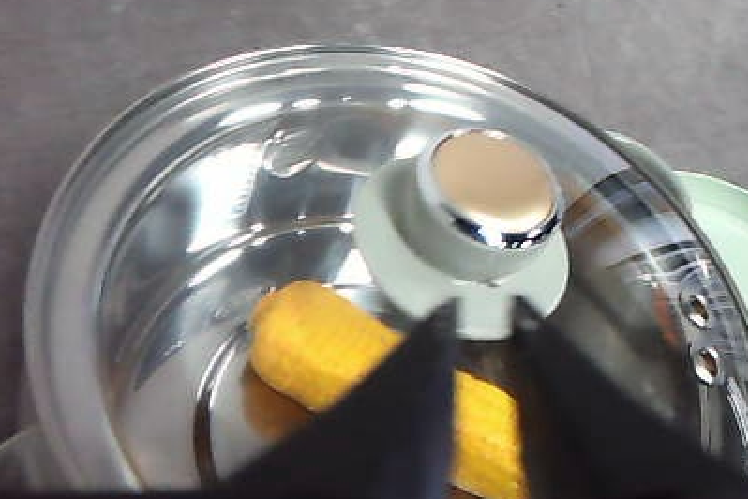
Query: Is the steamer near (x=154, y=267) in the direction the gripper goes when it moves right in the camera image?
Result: no
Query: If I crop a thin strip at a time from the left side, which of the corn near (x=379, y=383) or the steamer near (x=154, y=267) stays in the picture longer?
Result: the corn
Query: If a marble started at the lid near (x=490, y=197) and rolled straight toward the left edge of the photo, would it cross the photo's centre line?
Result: yes
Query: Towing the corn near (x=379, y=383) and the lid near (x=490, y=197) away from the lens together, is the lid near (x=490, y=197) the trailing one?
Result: no
